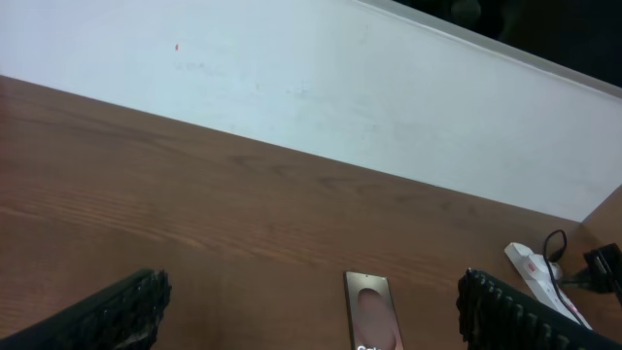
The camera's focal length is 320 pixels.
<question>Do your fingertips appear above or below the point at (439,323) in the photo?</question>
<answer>The fingertips appear above the point at (439,323) in the photo.</answer>
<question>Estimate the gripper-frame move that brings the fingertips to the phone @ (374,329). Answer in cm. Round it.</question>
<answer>The TCP reaches the phone @ (374,329) after a tool-frame translation of 9 centimeters to the right, 33 centimeters down and 24 centimeters forward.</answer>
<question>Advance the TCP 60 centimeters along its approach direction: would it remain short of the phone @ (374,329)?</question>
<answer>No</answer>
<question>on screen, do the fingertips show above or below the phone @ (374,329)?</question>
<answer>The fingertips appear above the phone @ (374,329) in the photo.</answer>
